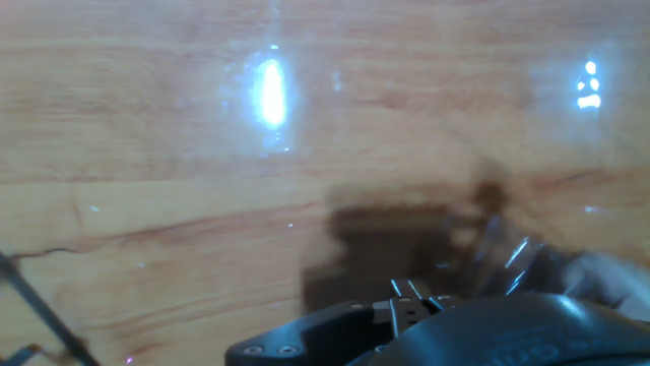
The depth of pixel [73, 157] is 14 in.
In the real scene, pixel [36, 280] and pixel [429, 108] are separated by 13 in, point to point.
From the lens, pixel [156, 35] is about 14 in away.
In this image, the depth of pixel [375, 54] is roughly 15 in.
